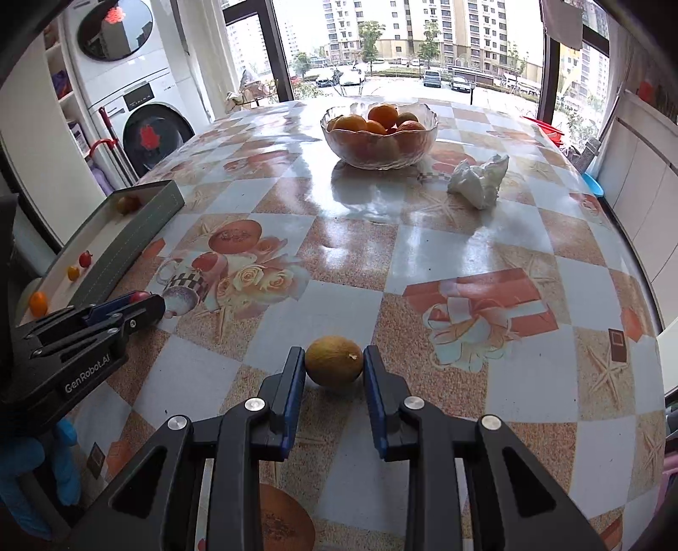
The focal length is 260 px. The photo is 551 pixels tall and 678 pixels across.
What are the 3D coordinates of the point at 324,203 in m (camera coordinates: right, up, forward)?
(-0.006, 0.074, 0.214)

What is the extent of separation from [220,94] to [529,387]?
1914 mm

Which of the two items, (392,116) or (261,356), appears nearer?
(261,356)

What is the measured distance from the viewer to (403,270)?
15.9 centimetres

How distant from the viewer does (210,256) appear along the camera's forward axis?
0.197 m

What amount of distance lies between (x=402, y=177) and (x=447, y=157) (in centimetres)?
7.7

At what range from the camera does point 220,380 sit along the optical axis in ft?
0.433

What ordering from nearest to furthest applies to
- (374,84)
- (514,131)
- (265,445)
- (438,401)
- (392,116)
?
1. (265,445)
2. (438,401)
3. (392,116)
4. (514,131)
5. (374,84)

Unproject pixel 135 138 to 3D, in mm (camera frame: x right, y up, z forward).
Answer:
(-923, 711, 799)

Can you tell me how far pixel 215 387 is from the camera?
5.12 inches

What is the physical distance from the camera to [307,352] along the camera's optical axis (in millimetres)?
111

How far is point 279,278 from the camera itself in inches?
6.70

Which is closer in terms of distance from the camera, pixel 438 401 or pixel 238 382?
pixel 438 401

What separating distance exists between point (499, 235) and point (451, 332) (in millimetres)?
97

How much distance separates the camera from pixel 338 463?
10.0 centimetres

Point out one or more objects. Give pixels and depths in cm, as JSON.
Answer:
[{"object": "yellowish fruit", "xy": [334, 361], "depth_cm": 10.5}, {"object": "counter", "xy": [424, 254], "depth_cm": 16.5}]

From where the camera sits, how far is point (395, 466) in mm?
95

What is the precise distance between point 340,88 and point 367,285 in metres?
3.915
